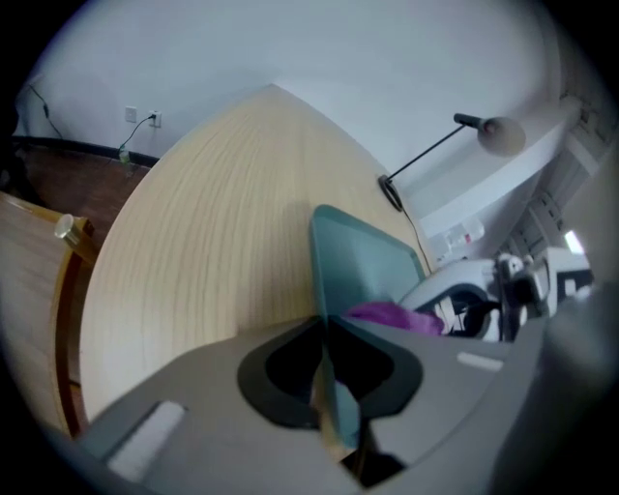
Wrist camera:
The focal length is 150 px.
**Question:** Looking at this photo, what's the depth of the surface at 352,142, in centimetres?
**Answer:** Somewhere near 59.0 centimetres.

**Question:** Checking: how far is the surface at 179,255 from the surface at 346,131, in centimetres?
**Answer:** Roughly 91.2 centimetres.

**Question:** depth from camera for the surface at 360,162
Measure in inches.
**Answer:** Approximately 18.3 inches.

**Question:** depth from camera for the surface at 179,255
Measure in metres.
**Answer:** Depth: 0.070 metres.

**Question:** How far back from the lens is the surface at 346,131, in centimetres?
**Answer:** 66.3 centimetres.

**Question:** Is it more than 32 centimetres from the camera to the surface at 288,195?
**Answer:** no

